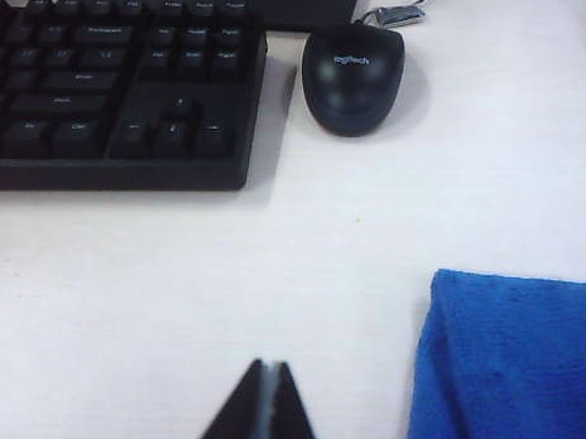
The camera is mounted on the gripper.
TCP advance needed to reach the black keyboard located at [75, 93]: 21.0 centimeters
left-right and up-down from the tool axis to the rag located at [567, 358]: right 9.4 centimeters and down 8.8 centimeters
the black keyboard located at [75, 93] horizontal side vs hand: left
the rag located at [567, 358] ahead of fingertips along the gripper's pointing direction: 7.7 centimeters
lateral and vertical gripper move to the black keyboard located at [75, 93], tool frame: left 12.4 centimeters and down 4.6 centimeters
